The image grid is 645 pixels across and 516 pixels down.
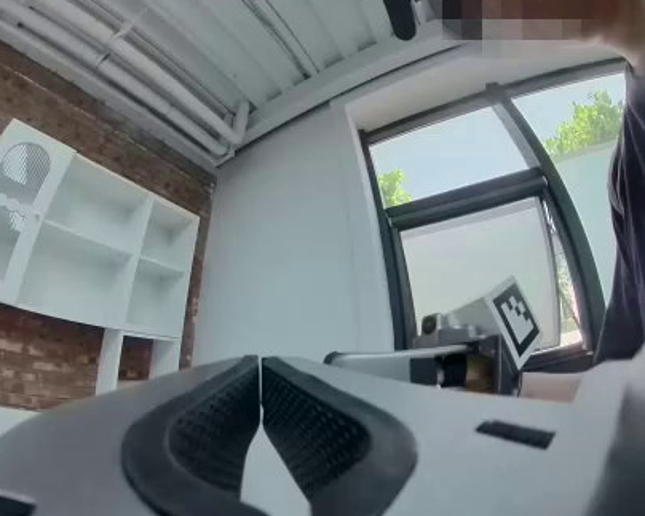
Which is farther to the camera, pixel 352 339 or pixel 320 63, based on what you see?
pixel 320 63

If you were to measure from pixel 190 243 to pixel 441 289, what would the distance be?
130.8cm

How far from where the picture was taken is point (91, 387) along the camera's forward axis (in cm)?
73.0

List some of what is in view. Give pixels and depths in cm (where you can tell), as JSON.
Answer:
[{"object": "fan-shaped panel", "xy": [26, 165]}, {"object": "hutch", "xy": [72, 254], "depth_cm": 70.9}]

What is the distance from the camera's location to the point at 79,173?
67.9 centimetres

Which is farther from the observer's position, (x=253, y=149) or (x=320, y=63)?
(x=253, y=149)

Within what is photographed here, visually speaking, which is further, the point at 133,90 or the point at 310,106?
the point at 310,106

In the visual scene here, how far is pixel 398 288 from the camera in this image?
3.968ft

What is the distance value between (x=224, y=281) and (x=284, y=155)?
3.005ft

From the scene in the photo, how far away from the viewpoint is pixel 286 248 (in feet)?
4.133

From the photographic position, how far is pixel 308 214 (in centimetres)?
126.7

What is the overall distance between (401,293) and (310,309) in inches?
17.82

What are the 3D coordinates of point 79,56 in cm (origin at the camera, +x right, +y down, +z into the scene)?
(-116.6, -105.0, 57.7)

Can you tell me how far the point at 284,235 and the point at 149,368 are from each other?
1.051m

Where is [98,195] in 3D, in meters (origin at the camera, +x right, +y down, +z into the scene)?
(-1.095, -0.309, 0.840)

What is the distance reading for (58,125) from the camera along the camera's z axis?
2.198ft

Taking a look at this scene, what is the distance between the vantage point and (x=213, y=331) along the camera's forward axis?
1310 millimetres

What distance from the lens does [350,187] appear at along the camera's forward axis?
1.191 meters
